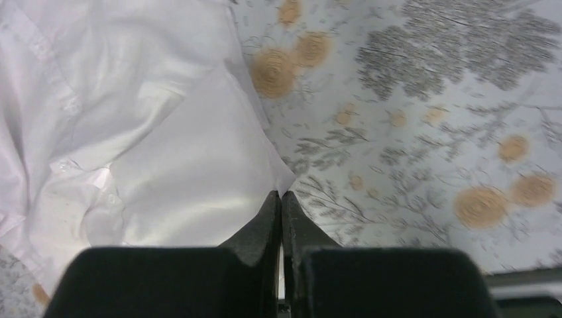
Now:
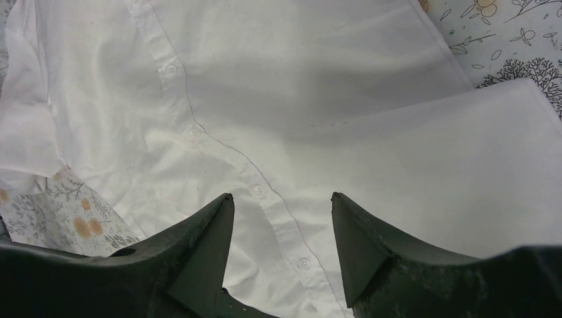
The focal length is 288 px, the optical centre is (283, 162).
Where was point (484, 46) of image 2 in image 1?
[350, 26]
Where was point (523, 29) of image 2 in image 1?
[371, 7]
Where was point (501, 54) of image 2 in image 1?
[363, 29]
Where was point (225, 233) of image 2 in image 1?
on the gripper
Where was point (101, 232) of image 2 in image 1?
hidden
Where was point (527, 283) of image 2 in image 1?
on the gripper
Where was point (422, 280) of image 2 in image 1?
on the gripper
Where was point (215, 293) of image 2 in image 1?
on the gripper
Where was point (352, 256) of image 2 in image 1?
on the gripper
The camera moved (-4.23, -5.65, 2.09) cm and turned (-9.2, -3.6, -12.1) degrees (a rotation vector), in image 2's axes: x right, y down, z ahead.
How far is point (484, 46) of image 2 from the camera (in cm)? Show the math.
Same point in image 1: (350, 26)
Lens distortion: small
Corrected for the turn = (350, 26) rotated by (9.2, 3.6, 12.1) degrees = (412, -17)
Parallax in x = 412 − 484 = -72 px
Pixels from centre = 412 − 283 = 129 px
Depth = (focal length × move right − pixels from centre × move ahead) ÷ parallax = (288 × (-4.23) − 129 × 2.09) ÷ (-72) = (-1218.24 − 269.61) ÷ (-72) = -1487.85 ÷ (-72) = 20.7 cm
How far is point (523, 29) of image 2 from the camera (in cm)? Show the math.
Same point in image 1: (371, 7)
Lens distortion: small
Corrected for the turn = (371, 7) rotated by (9.2, 3.6, 12.1) degrees = (442, -36)
Parallax in x = 442 − 523 = -81 px
Pixels from centre = 442 − 283 = 159 px
Depth = (focal length × move right − pixels from centre × move ahead) ÷ parallax = (288 × (-4.23) − 159 × 2.09) ÷ (-81) = (-1218.24 − 332.31) ÷ (-81) = -1550.55 ÷ (-81) = 19.1 cm
